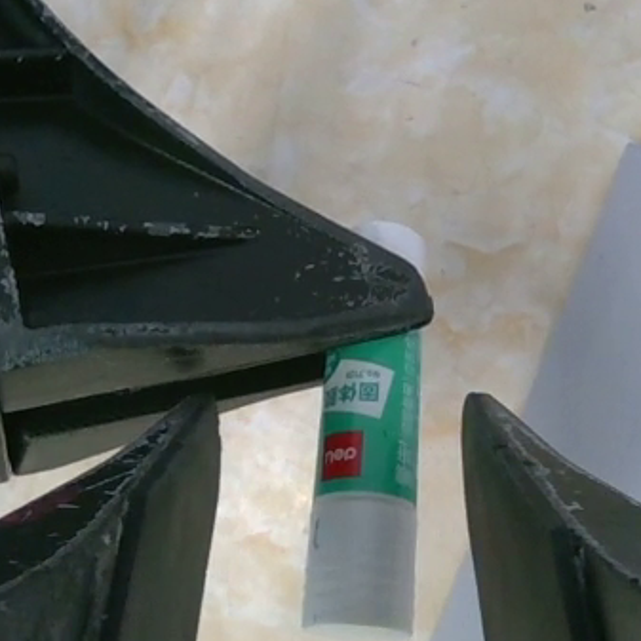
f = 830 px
**Teleop here, how wide is the glue stick at (x=364, y=506) so I can set the jaws? No need to be exact.**
approx. 18 mm

**Is the green label at (x=369, y=381)'s width under 30 mm? Return a boolean.**
true

**Can you measure the green label at (x=369, y=381) to the glue stick at (x=364, y=506)? No need to be exact.**
approx. 24 mm

**Please, the length of the green label at (x=369, y=381)? No need to be exact.**
approx. 28 mm

**Figure out the length of the glue stick at (x=364, y=506). No need to be exact.**
approx. 53 mm

**What's the distance to the green label at (x=369, y=381) from the camera position? No need to be exact.**
approx. 157 mm

**distance camera the glue stick at (x=364, y=506)
No need to be exact.**
approx. 147 mm

